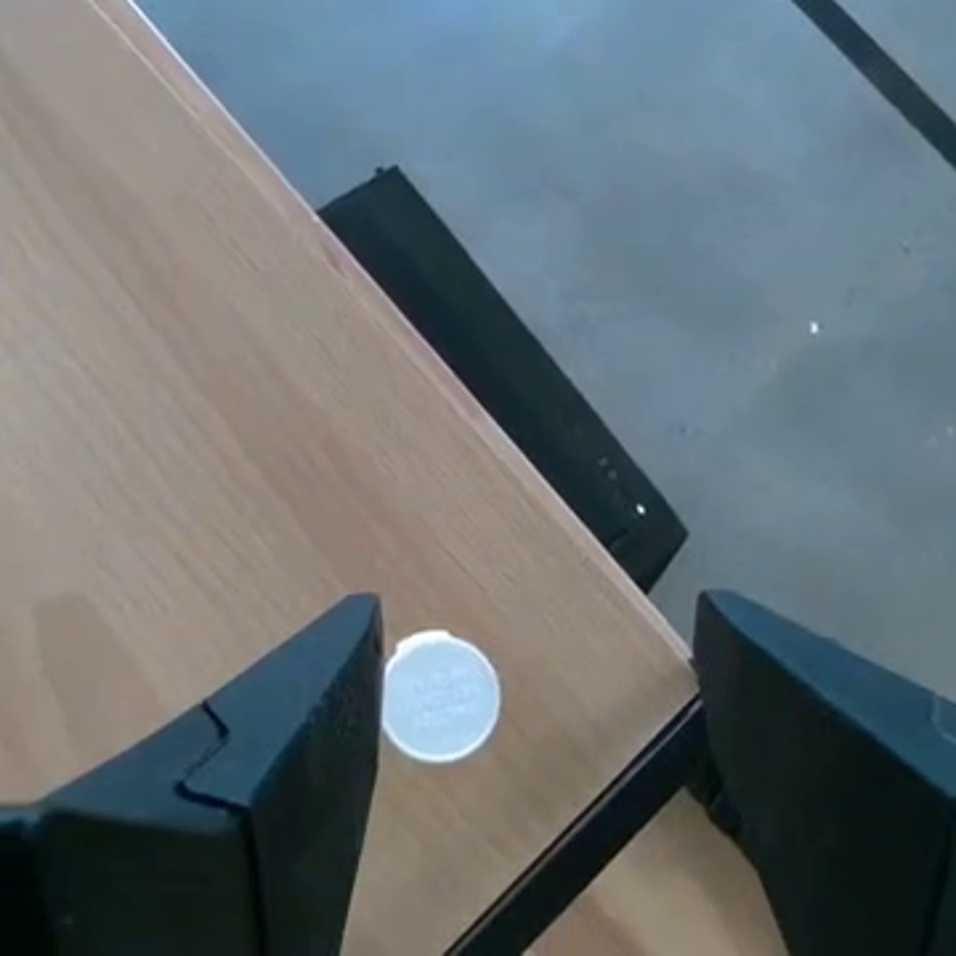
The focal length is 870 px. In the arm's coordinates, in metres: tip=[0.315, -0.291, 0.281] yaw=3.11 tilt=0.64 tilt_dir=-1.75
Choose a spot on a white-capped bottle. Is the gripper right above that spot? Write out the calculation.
White-capped bottle: pixel (442, 697)
Where the gripper would land: (476, 668)
Error right in the picture: about -0.008 m
Error up in the picture: about -0.006 m
Picture right, in the arm's axes = (cos(yaw), sin(yaw)) = (cos(3.11), sin(3.11)) = (-1.000, 0.032)
Picture up, in the arm's axes = (-sin(yaw), cos(yaw)) = (-0.032, -1.000)
Move = error right * picture right + error up * picture up = -0.008 * (-1.000, 0.032) + (-0.006) * (-0.032, -1.000) = (0.008, 0.006) m
New position = tip + move = (0.315, -0.291) + (0.008, 0.006) = (0.323, -0.285) m
Distance to move = sqrt(0.008^2 + 0.006^2) = 0.010 m
Lined up (within 0.02 m)? 0.010 < 0.02, so yes
